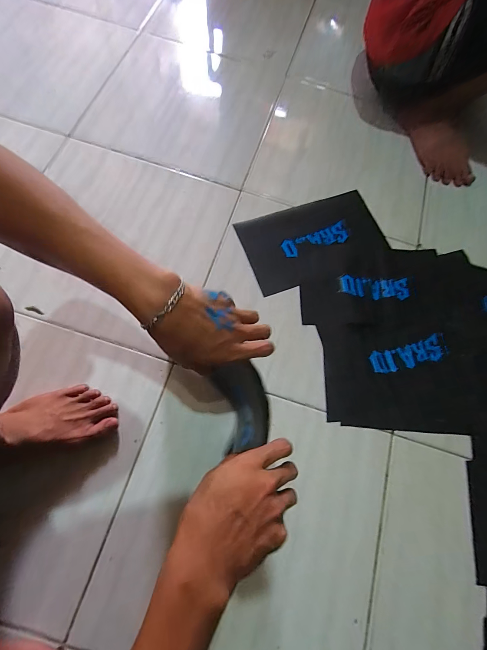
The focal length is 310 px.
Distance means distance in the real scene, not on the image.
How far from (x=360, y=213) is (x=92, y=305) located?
22.08 inches

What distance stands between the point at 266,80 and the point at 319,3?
39.5 cm

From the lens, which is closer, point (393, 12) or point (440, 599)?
point (440, 599)

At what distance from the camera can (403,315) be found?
0.580 m

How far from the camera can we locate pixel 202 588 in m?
0.217

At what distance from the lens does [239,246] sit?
60.5cm

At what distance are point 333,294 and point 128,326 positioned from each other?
38.0 centimetres

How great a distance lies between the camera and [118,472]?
469mm

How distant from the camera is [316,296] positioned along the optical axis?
583mm

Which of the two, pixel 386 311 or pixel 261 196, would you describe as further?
pixel 261 196

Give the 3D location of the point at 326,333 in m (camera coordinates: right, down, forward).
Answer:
(0.154, 0.016, 0.571)

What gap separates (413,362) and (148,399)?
0.475 m

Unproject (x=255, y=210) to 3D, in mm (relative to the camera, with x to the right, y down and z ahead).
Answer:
(26, -238, 637)

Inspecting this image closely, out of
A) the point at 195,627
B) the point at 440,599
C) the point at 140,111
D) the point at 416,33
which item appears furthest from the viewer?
the point at 140,111

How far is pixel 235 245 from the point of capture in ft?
1.977

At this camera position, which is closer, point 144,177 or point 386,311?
point 386,311

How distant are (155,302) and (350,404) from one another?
0.406 metres

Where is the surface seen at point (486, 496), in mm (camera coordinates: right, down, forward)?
(404, 286, 509)

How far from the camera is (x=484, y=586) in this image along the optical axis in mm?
451

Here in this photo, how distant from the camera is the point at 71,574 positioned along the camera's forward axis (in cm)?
42.7

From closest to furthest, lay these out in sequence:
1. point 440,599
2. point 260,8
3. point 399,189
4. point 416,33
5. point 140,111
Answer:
point 440,599, point 416,33, point 399,189, point 140,111, point 260,8

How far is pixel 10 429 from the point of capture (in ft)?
1.376

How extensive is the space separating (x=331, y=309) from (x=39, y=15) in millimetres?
1007
